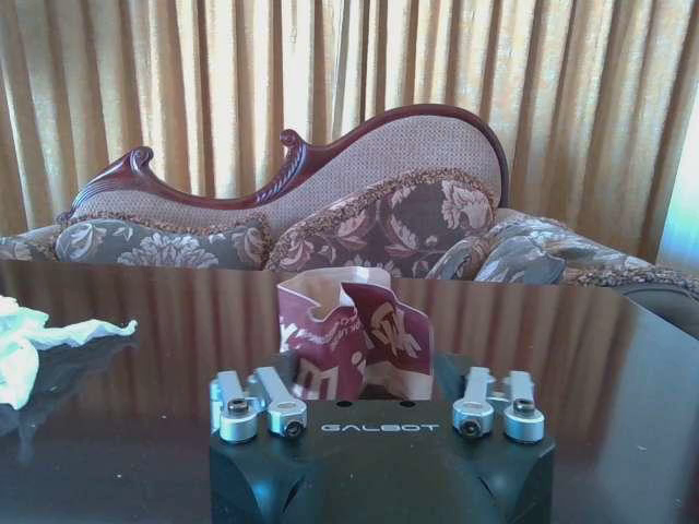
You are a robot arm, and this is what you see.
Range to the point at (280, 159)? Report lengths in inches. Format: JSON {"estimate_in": 82.1}
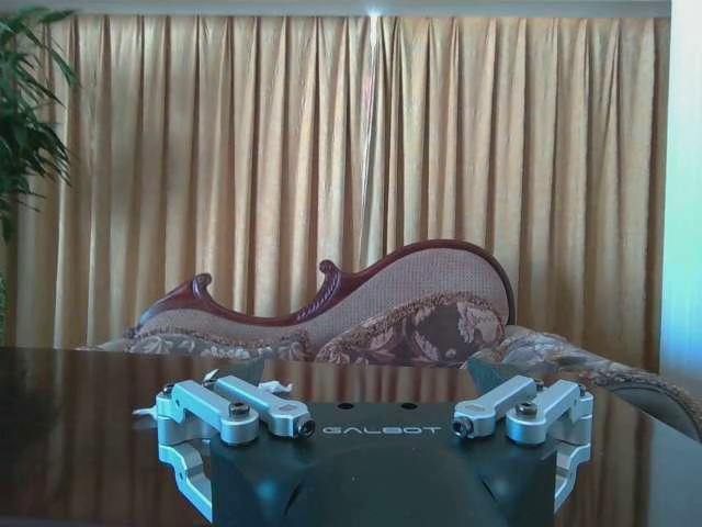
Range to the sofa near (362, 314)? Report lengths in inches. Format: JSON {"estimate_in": 70.5}
